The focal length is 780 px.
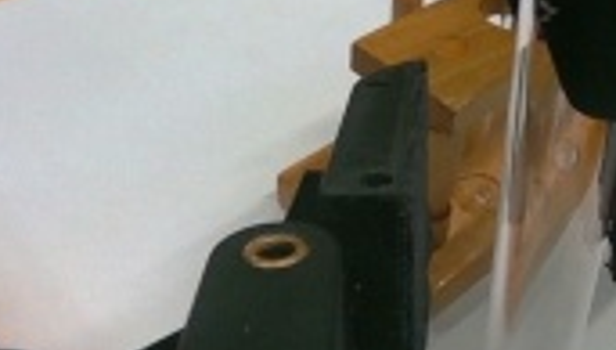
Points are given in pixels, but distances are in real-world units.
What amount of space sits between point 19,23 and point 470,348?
9.13 inches

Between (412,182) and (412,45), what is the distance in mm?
118

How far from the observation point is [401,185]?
0.250 feet

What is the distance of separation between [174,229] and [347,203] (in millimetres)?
196

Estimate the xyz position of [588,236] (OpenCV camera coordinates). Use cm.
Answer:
(3.1, 0.7, 8.4)

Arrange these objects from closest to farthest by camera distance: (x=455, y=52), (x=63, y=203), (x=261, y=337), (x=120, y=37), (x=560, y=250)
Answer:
1. (x=261, y=337)
2. (x=560, y=250)
3. (x=455, y=52)
4. (x=63, y=203)
5. (x=120, y=37)

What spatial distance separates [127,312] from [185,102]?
0.09 m

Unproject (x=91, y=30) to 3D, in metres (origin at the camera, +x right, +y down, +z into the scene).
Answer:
(-0.088, -0.061, 0.344)

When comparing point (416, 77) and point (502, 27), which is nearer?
point (416, 77)

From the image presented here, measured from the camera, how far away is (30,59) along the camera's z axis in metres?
0.33

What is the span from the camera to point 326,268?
7.0cm

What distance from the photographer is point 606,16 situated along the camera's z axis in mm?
63

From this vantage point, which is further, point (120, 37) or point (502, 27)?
point (120, 37)

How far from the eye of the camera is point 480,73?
0.18 m

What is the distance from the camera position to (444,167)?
0.21 metres

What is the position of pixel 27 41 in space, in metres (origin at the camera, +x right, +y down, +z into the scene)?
(-0.111, -0.055, 0.338)

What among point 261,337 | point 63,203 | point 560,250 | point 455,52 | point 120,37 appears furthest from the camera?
point 120,37

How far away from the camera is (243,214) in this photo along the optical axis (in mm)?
270

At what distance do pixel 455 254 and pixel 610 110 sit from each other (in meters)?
0.17

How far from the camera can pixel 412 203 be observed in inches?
3.12

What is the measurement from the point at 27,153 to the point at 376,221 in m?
0.24

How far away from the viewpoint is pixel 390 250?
7.7 cm
